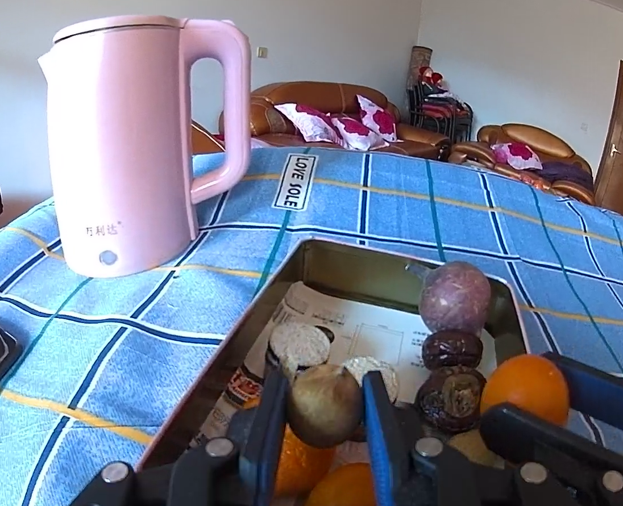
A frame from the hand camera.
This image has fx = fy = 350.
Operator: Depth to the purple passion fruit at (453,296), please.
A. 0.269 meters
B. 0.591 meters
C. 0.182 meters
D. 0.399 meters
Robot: C. 0.182 meters
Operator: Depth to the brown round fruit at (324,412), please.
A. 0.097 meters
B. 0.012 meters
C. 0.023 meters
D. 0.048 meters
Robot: A. 0.097 meters
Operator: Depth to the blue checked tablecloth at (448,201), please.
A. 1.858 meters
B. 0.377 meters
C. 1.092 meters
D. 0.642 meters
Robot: B. 0.377 meters
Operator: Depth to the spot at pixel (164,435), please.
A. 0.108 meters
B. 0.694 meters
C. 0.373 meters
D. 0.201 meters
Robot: A. 0.108 meters
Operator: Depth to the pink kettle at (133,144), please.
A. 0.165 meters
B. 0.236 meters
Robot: B. 0.236 meters
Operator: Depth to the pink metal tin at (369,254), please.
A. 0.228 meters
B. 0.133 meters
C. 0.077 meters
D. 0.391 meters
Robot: A. 0.228 meters
